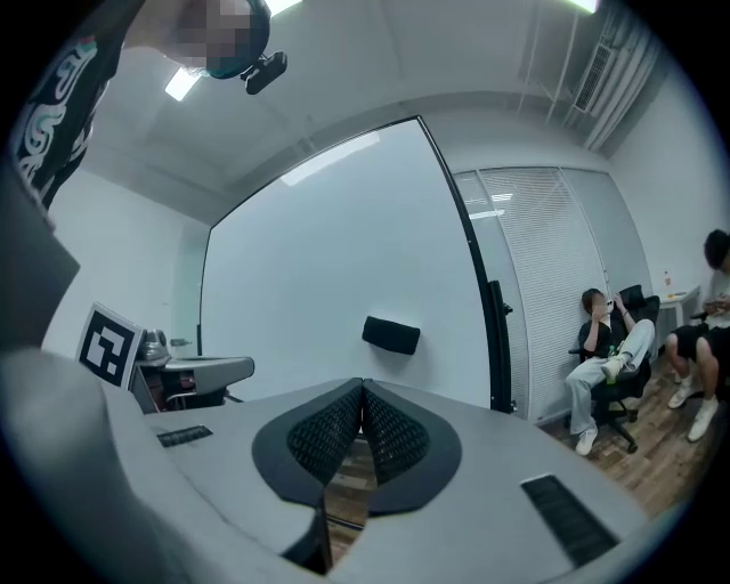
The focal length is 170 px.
Is point (281, 171) in front of point (387, 349), as seen from the camera?
Answer:
no
How far away from the viewer does the eraser at (390, 334) sit? (in inches)
Answer:
About 12.2 inches.
Along the viewing direction, how far away is point (451, 210)? (in inches)
Answer:
I'd say 13.0 inches.
Measure how far the eraser at (390, 334) and point (294, 200) are from each other. (in inches)
Answer:
Estimated: 20.1 inches.
depth of point (427, 251)
(in inches)
Answer:
13.3 inches.
What's the straight distance from point (281, 171) over to point (436, 305)? (in inches)
Answer:
Around 109.2 inches.
Calculate the distance from point (387, 349) to point (236, 215). (in inches)
Answer:
~34.1 inches
